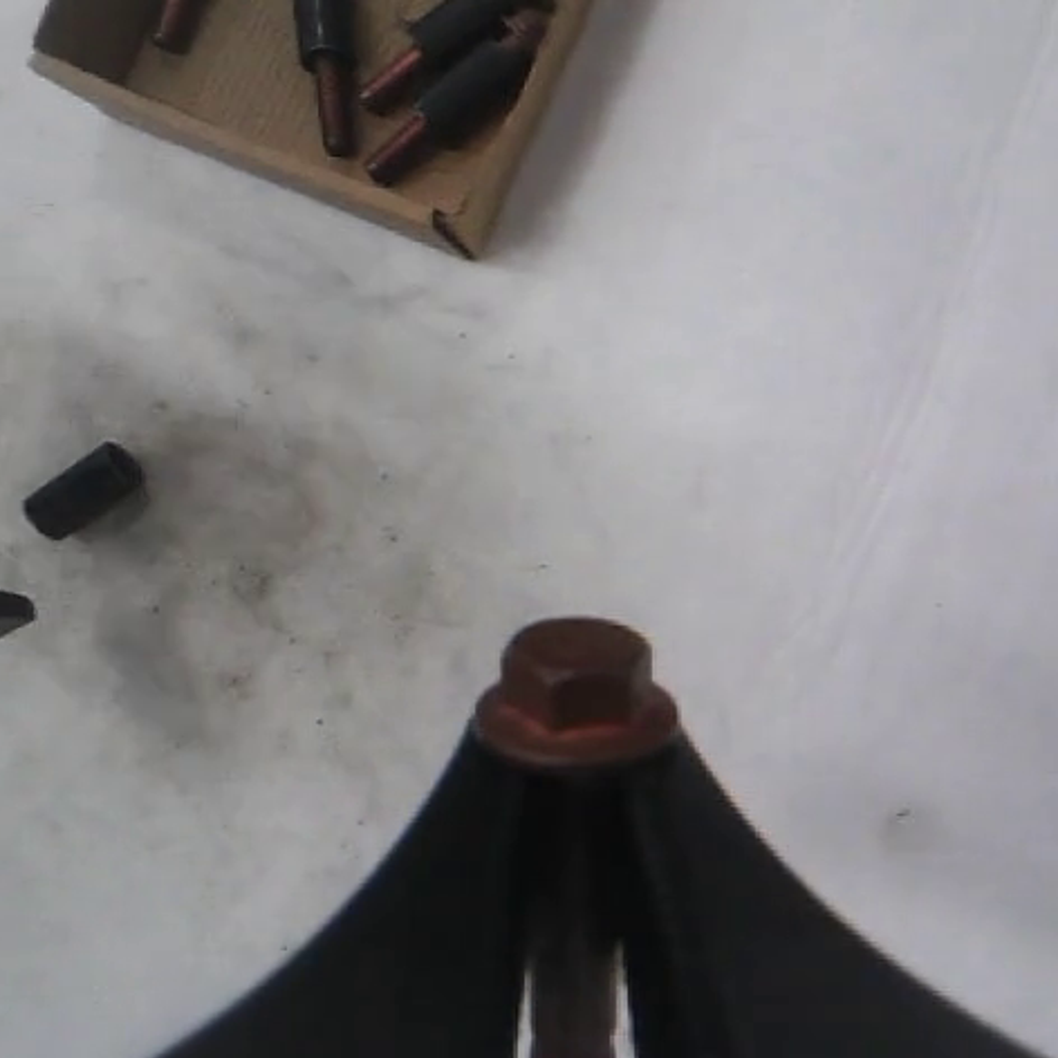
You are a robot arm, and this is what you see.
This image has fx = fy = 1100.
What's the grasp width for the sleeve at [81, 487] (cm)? The sleeve at [81, 487]: about 1.9 cm.
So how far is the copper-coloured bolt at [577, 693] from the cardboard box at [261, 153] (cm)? ~28.4 cm
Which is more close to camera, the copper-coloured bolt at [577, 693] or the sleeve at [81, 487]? The copper-coloured bolt is in front.
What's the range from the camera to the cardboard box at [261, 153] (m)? Approximately 0.338 m.
